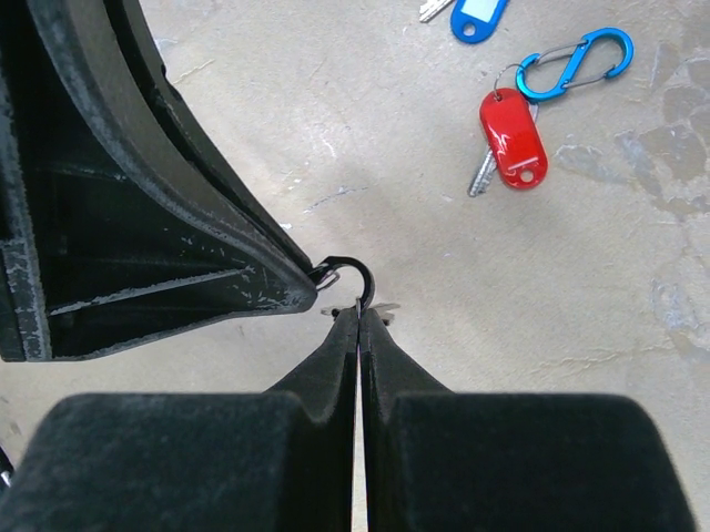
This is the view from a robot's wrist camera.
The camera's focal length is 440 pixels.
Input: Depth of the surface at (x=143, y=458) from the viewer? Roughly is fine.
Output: approx. 3 cm
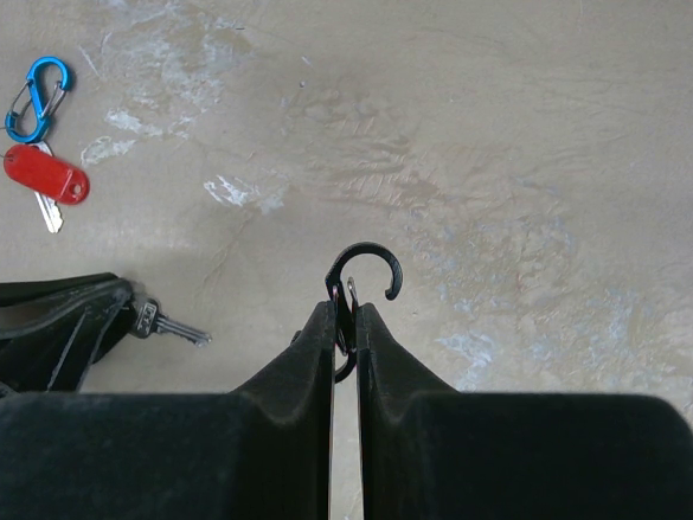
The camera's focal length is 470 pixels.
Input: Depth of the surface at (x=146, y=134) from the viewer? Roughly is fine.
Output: approx. 26 cm
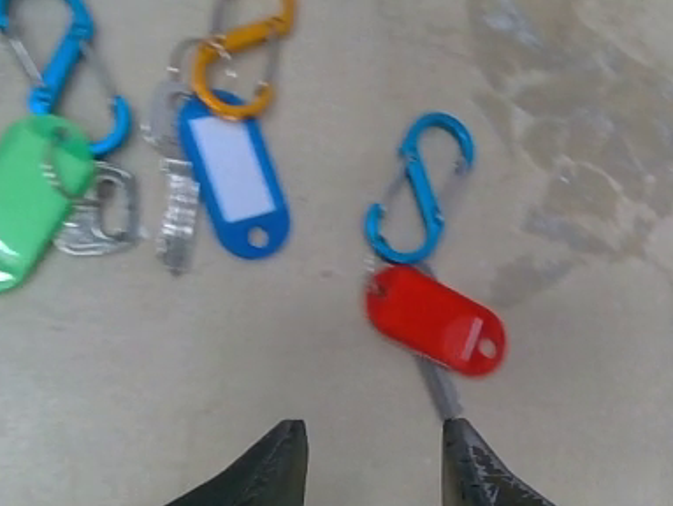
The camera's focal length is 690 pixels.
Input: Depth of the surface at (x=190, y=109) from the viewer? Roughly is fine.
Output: approx. 20 cm
